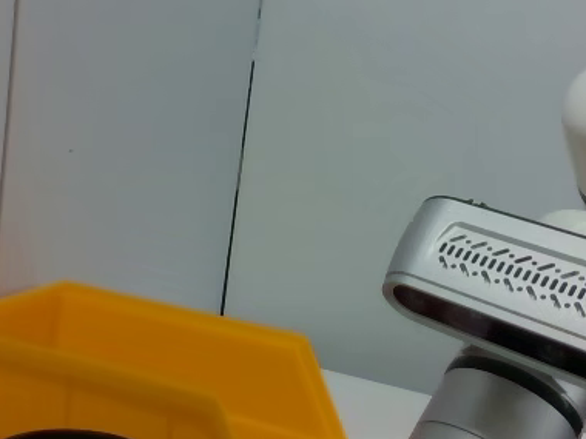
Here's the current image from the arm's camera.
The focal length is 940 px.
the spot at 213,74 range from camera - 870 millimetres.
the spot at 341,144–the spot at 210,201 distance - 146 millimetres.
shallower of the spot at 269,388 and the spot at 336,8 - The spot at 269,388.
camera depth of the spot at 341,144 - 953 millimetres.
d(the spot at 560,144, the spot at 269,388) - 465 millimetres.
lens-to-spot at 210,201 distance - 919 millimetres.
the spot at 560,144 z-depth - 930 millimetres.
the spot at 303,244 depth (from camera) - 972 millimetres.
